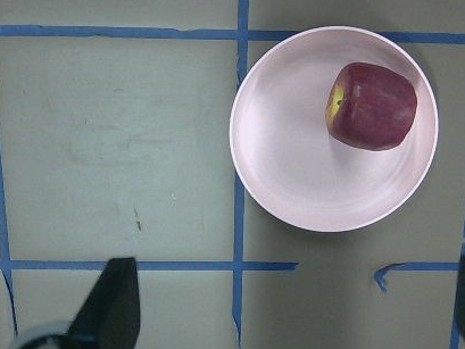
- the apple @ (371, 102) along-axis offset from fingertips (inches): 11.4
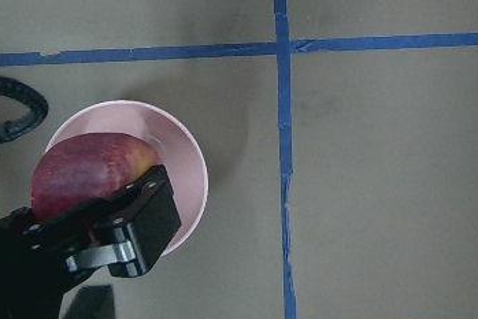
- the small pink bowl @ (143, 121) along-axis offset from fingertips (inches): 12.0
